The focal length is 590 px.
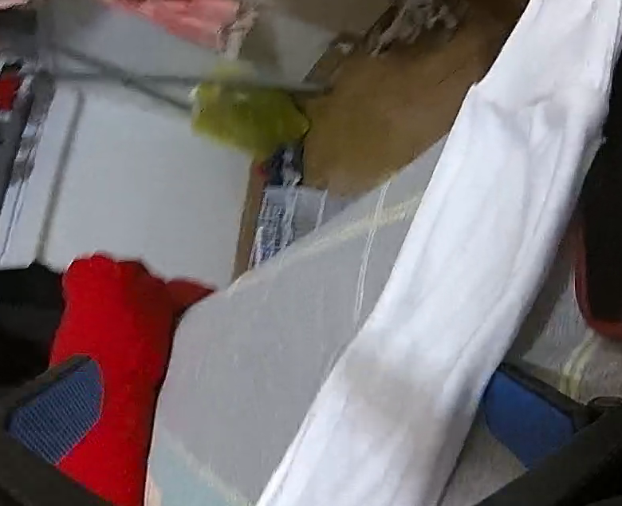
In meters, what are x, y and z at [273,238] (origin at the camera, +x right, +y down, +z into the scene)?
(-0.074, -0.029, 1.156)

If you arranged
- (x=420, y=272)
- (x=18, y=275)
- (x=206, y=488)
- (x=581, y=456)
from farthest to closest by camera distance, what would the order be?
(x=18, y=275) → (x=206, y=488) → (x=420, y=272) → (x=581, y=456)

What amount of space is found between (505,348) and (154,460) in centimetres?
56.0

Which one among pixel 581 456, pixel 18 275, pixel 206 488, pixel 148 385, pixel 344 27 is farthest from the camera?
pixel 18 275

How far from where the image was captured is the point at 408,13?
131.0cm

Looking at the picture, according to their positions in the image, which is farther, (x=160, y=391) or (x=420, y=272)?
(x=160, y=391)

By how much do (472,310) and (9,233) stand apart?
2.511 m

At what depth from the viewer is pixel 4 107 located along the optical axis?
217.8cm

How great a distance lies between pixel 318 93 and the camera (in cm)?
211.4

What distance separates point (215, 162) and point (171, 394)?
2.105 m

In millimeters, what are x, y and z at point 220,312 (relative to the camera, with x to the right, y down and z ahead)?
(-82, 54, 536)

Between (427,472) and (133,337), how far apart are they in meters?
0.609

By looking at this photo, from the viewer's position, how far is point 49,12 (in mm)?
1798

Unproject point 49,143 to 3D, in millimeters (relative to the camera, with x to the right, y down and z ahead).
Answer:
(-1146, -475, 2410)

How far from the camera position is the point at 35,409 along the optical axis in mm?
97

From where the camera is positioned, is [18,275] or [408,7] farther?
[18,275]

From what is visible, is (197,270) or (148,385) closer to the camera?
(148,385)

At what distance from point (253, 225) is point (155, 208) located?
434 mm

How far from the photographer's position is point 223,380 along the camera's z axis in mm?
424

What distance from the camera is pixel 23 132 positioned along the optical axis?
2.384 metres

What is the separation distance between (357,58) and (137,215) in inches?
47.15

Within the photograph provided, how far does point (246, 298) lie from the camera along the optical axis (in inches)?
18.32

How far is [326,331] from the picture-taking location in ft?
0.927
